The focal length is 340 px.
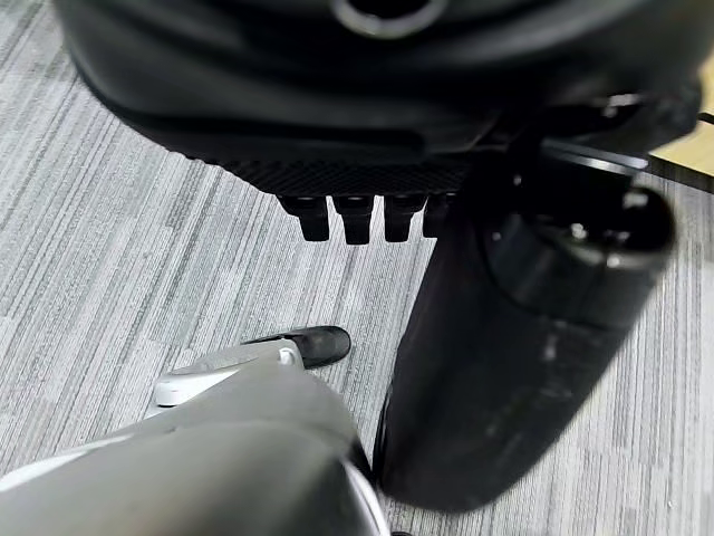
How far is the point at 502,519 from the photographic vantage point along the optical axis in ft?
1.853

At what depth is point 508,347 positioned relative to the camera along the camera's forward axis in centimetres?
5.2

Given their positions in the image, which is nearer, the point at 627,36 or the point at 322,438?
the point at 627,36

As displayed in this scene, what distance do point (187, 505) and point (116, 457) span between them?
0.129ft

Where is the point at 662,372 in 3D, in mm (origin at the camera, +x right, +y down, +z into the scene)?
(562, 181, 664)

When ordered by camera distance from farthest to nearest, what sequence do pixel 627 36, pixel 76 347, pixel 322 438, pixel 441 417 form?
pixel 76 347
pixel 322 438
pixel 441 417
pixel 627 36

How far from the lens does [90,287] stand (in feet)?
1.903

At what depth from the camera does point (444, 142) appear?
5.2 centimetres

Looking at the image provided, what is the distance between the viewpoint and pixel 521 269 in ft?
0.154

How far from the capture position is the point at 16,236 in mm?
585

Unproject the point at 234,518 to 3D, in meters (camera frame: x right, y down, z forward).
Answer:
(-0.035, 0.059, 0.083)

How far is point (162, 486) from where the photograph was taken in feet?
0.306

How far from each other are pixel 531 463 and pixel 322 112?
7.5 centimetres

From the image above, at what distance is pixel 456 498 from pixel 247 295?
0.587 metres

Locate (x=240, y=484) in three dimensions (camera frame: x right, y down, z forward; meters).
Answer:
(-0.037, 0.056, 0.094)

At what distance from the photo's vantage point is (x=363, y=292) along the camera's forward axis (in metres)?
0.632

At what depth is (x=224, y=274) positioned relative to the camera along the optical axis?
24.06 inches

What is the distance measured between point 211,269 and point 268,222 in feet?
0.439

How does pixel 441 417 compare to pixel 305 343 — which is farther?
pixel 305 343

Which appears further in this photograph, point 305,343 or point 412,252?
point 412,252

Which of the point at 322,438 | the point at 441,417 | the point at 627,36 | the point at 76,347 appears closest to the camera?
the point at 627,36

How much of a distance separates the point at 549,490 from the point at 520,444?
26.71 inches

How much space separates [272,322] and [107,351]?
268 millimetres
